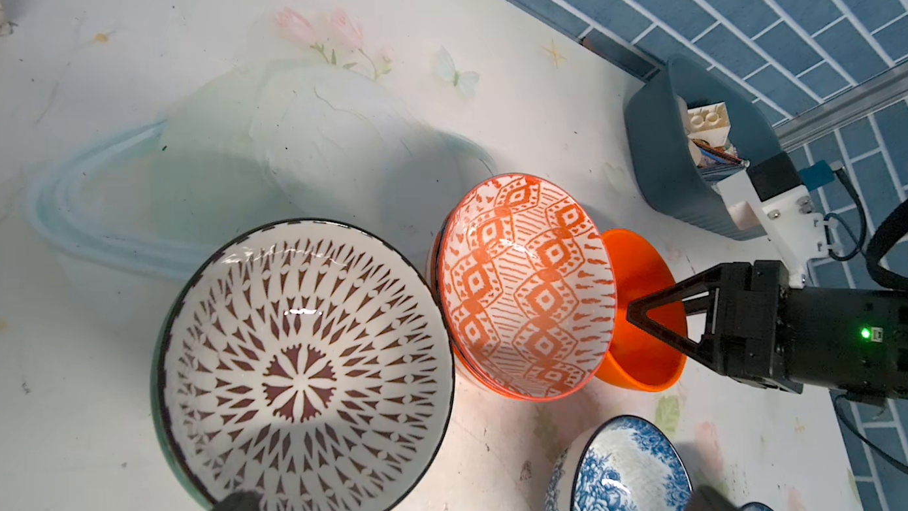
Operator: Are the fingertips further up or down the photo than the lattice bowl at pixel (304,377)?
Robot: The fingertips are further down in the photo.
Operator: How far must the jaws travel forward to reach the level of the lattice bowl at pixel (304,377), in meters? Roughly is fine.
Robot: Something like 0.10 m.
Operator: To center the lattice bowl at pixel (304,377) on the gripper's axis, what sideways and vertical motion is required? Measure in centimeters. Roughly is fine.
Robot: It's 8 cm left and 6 cm down.
